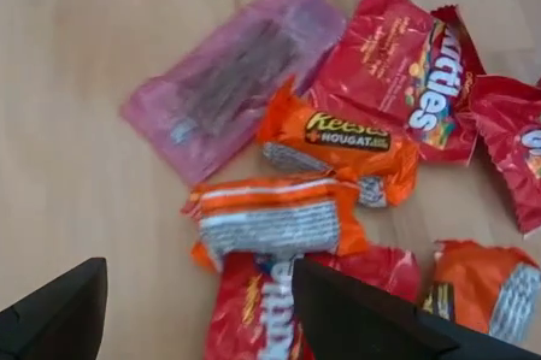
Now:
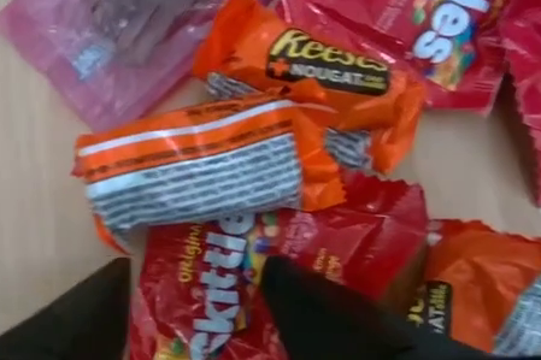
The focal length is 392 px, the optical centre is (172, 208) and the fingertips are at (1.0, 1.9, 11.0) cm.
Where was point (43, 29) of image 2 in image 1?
[151, 112]
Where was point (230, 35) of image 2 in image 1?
[278, 117]
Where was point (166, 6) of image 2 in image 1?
[234, 97]
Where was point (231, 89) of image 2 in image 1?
[280, 152]
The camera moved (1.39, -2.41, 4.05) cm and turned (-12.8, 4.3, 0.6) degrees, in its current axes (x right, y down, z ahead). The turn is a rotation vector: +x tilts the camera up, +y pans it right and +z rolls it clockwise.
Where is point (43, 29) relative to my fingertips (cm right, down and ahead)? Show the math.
Match in image 1: (151, 112)
Lens distortion: small
Without the rotation = (151, 112) rotated by (12.8, -4.3, -0.6) degrees = (116, 11)
Parallax in x = 116 - 43 = 73 px
Pixels from centre = 116 - 172 = -56 px
Depth = (focal length * move right - pixels from centre * move ahead) / parallax = (392 * 1.39 - (-56) * 4.05) / 73 = (544.88 - (-226.8)) / 73 = 771.68 / 73 = 10.6 cm
Right of the camera = (x - centre x) * depth / focal length = (43 - 172) * 10.6 / 392 = -3.5 cm
Down from the camera = (y - centre y) * depth / focal length = (29 - 208) * 10.6 / 392 = -4.8 cm
From the fingertips = (right, down, depth) - fingertips = (-3.5, -4.8, 10.6) - (1.0, 1.9, 11.0) = (-4.5, -6.7, -0.4) cm
Between the fingers? no
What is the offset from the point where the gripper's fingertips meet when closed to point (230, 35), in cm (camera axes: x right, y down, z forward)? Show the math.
Match in image 1: (278, 117)
Lens distortion: small
Without the rotation = (278, 117) rotated by (12.8, -4.3, -0.6) degrees = (253, 19)
Parallax in x = 253 - 230 = 23 px
Pixels from centre = 253 - 172 = 81 px
Depth = (focal length * move right - pixels from centre * move ahead) / parallax = (392 * 1.39 - 81 * 4.05) / 23 = (544.88 - 328.05) / 23 = 216.83 / 23 = 9.4 cm
Right of the camera = (x - centre x) * depth / focal length = (230 - 172) * 9.4 / 392 = 1.4 cm
Down from the camera = (y - centre y) * depth / focal length = (35 - 208) * 9.4 / 392 = -4.1 cm
From the fingertips = (right, down, depth) - fingertips = (1.4, -4.1, 9.4) - (1.0, 1.9, 11.0) = (0.4, -6.0, -1.6) cm
Between the fingers? no
